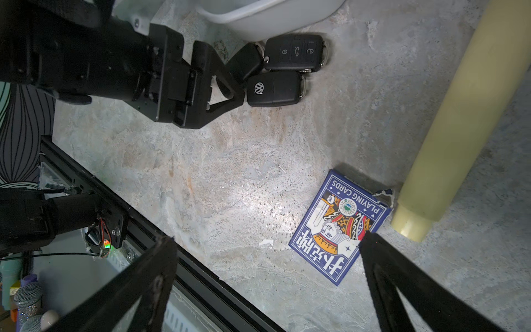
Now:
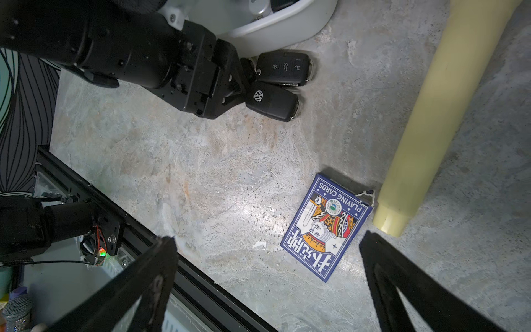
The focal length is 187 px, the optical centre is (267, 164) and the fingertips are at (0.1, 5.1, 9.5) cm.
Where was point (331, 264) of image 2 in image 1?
[344, 268]
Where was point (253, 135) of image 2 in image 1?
[260, 127]
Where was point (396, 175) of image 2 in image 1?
[421, 174]
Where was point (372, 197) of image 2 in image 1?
[391, 198]
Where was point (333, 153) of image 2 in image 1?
[347, 148]
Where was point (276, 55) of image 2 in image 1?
[285, 39]
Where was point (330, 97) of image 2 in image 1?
[346, 86]
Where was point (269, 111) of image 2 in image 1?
[277, 101]
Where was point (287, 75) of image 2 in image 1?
[298, 61]
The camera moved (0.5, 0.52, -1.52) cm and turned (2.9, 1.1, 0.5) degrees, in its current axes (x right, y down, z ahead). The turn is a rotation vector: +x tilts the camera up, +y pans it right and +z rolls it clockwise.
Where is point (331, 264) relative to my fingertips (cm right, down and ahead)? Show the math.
Match in image 1: (344, 268)
Lens distortion: small
With the camera's turn undone = (344, 268) rotated by (-2.9, -1.1, -0.5) degrees = (343, 279)
Parallax in y = 279 - 264 = 15 px
Pixels from centre = 279 - 164 = 115 px
Depth = (focal length × move down - pixels from centre × move ahead) / parallax = (187 × 0.52 - 115 × (-1.52)) / 15 = (97.24 - (-174.8)) / 15 = 272.04 / 15 = 18.1 cm
Right of the camera ≈ 6.3 cm
Down from the camera ≈ 9.0 cm
Offset = (right, down, depth) - fingertips = (6.3, 9.0, 18.1) - (0.1, 5.1, 9.5) = (6.2, 3.9, 8.6) cm
Between the fingers? no
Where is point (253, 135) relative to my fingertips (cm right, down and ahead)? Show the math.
Match in image 1: (260, 127)
Lens distortion: small
With the camera's turn undone = (260, 127) rotated by (-2.9, -1.1, -0.5) degrees = (256, 137)
Parallax in x = 256 - 253 = 3 px, too small to triangulate
Depth ≈ 25.1 cm
Right of the camera ≈ -1.8 cm
Down from the camera ≈ -3.6 cm
Offset = (right, down, depth) - fingertips = (-1.8, -3.6, 25.1) - (0.1, 5.1, 9.5) = (-1.9, -8.7, 15.6) cm
Between the fingers? no
